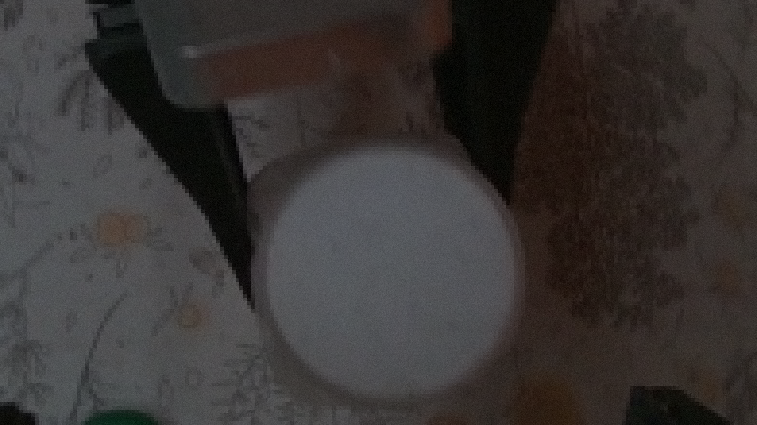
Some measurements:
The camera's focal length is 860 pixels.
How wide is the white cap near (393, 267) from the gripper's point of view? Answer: 3.8 cm.
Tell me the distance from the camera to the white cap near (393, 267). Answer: 11.9 cm.
